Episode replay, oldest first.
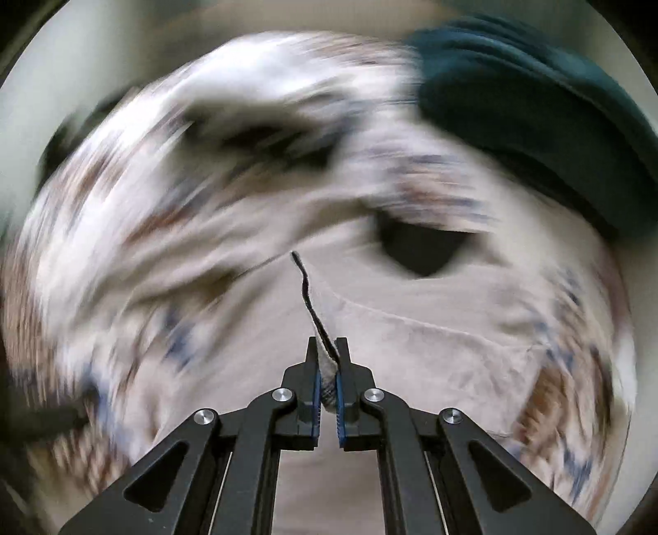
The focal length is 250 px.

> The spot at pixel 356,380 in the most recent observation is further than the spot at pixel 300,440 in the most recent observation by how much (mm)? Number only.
22
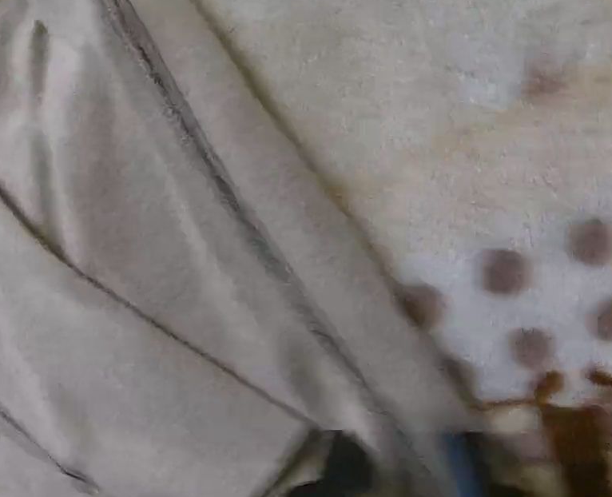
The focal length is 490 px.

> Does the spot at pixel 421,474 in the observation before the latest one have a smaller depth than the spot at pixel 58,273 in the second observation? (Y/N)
Y
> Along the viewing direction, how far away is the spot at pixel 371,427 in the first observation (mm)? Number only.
65
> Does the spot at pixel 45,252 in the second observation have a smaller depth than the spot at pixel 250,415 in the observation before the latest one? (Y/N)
N
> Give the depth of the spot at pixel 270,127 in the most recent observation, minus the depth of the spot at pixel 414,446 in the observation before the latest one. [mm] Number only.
60
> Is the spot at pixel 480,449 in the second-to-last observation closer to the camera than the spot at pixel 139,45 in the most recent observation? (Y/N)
Y
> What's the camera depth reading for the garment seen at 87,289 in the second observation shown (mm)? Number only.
142
